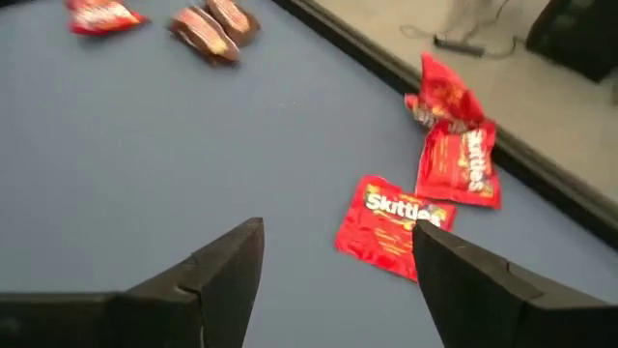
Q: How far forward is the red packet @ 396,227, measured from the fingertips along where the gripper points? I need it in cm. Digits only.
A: 11.3
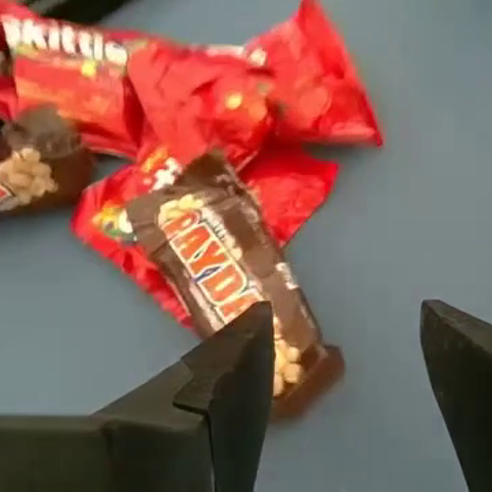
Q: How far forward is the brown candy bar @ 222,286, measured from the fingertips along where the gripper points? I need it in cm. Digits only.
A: 3.0
